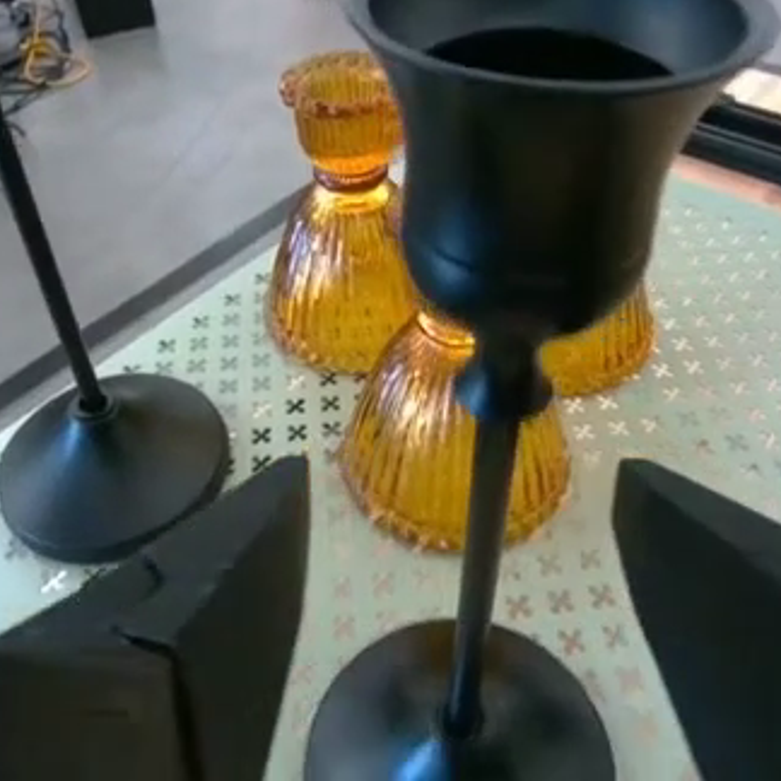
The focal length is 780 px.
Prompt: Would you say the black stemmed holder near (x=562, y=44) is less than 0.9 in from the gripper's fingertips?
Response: No.

